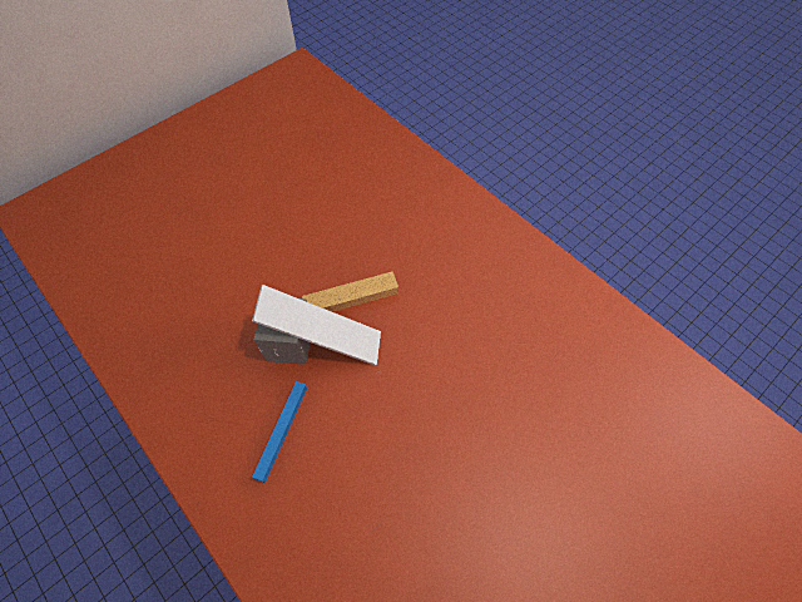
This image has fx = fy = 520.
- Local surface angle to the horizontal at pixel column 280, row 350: 90°
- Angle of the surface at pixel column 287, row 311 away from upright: 54°
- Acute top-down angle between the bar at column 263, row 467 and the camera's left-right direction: 72°
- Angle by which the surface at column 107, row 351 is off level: 0°
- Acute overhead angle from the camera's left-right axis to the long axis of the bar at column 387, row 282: 18°
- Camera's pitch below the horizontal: 60°
